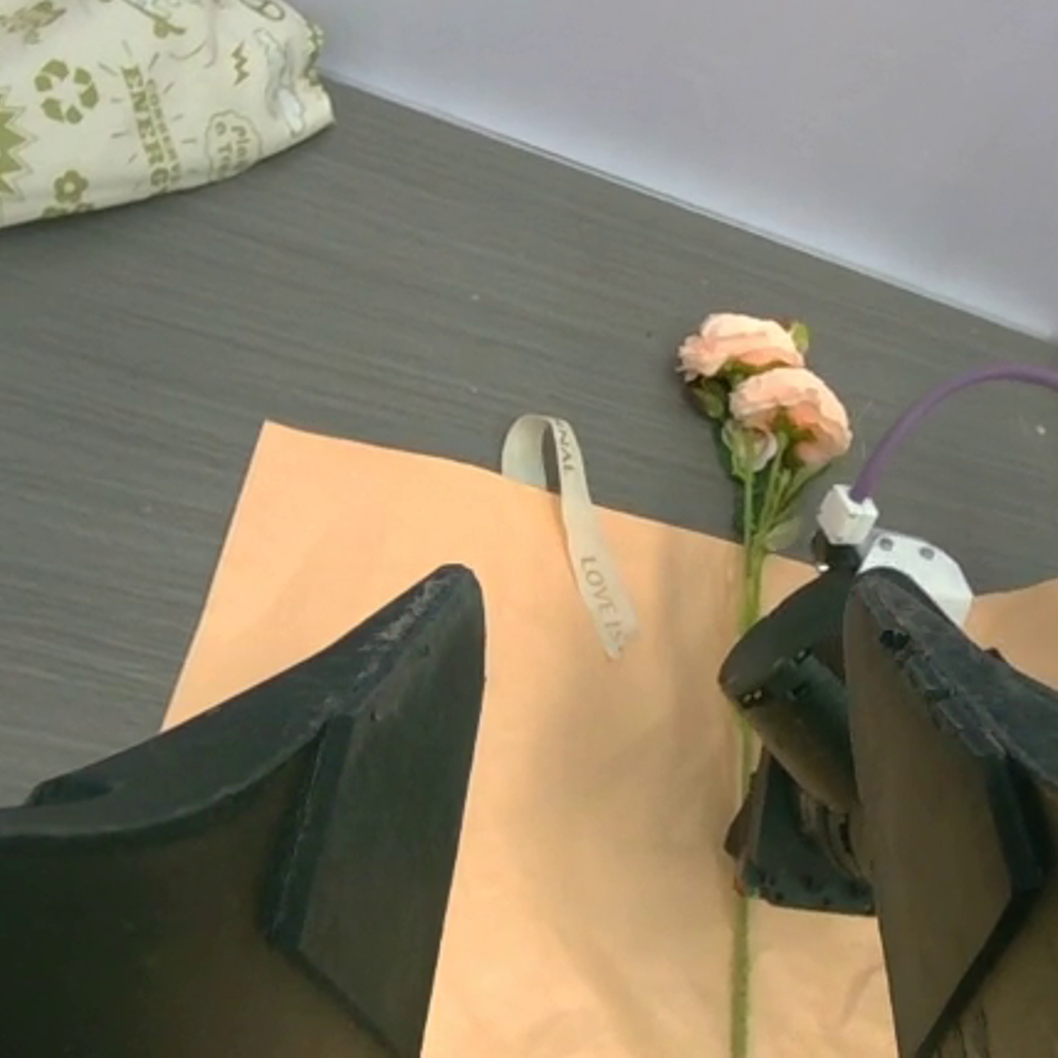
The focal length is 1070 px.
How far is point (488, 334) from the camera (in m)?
0.638
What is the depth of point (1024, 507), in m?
0.751
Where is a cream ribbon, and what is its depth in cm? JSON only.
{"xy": [535, 428], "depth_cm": 60.9}
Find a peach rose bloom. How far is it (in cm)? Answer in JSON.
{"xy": [782, 396], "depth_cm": 63.5}
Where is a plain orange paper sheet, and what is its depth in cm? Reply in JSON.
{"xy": [587, 970], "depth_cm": 45.5}
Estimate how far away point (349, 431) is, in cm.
55.9
